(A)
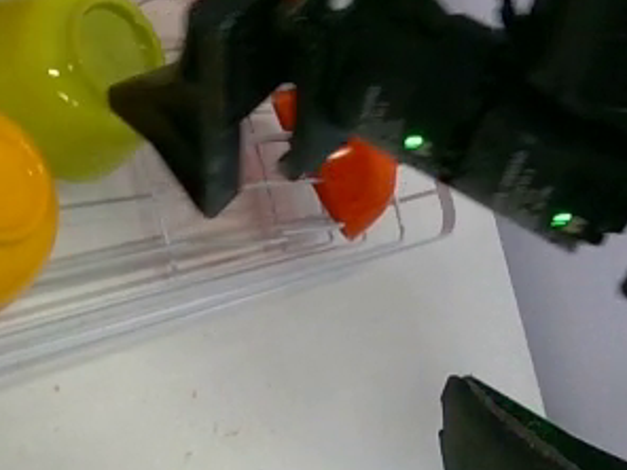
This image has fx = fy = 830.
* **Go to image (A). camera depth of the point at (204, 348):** 21.0 inches
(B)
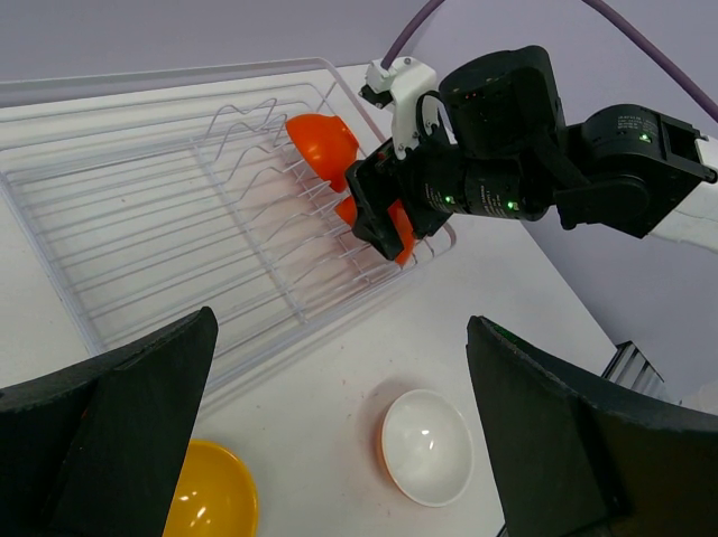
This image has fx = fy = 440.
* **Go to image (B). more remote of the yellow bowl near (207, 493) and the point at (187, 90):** The point at (187, 90)
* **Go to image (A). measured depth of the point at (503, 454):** 4.5 inches
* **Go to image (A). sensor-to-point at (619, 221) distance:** 11.7 inches
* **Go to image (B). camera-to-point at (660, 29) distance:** 24.1 inches
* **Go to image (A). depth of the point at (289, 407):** 23.1 inches
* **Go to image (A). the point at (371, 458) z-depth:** 25.6 inches
